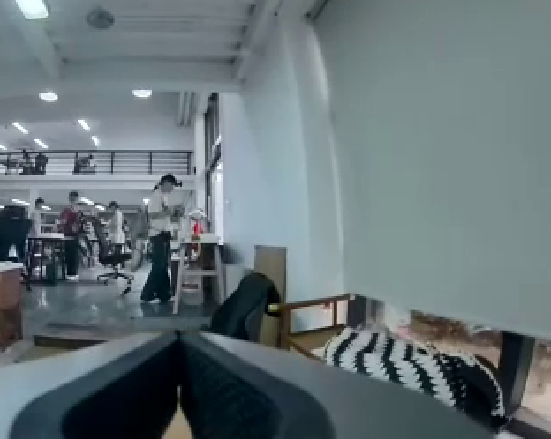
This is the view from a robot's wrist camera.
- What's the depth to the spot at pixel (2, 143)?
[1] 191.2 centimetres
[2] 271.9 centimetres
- [2] 271.9 centimetres
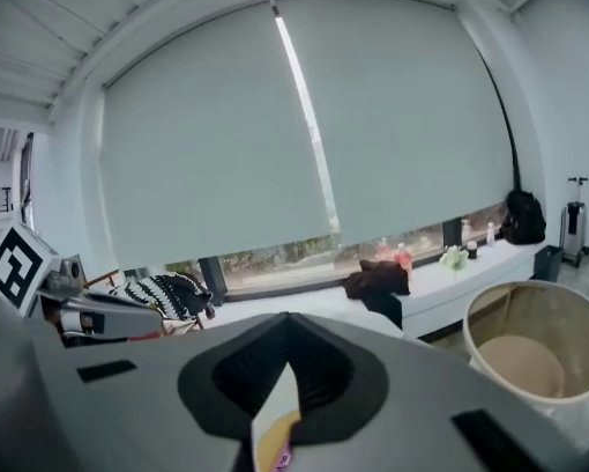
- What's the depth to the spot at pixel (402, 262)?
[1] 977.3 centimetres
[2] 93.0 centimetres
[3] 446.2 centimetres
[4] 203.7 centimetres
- [2] 93.0 centimetres
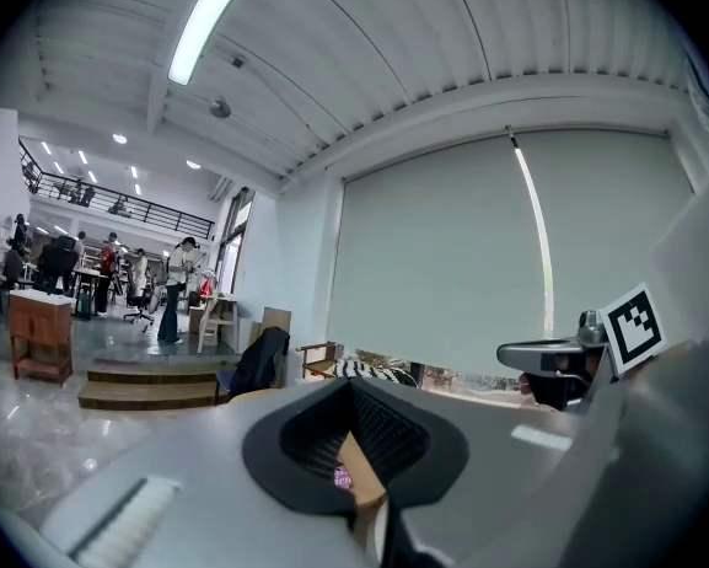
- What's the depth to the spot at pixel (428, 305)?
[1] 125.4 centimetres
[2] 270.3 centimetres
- [1] 125.4 centimetres
